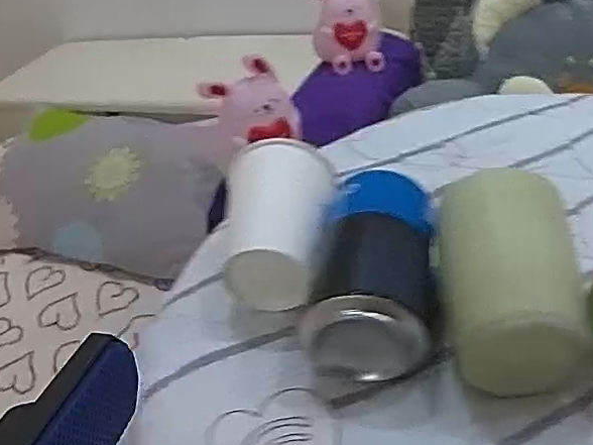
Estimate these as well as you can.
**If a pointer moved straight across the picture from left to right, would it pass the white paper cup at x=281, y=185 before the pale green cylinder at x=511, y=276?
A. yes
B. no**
A.

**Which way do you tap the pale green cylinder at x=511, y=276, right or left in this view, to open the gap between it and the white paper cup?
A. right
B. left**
A.

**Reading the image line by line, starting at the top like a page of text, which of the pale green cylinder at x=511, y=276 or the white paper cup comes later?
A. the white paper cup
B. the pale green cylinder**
B.

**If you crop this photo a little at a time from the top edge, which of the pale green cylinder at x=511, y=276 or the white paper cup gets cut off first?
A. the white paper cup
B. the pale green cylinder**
A.

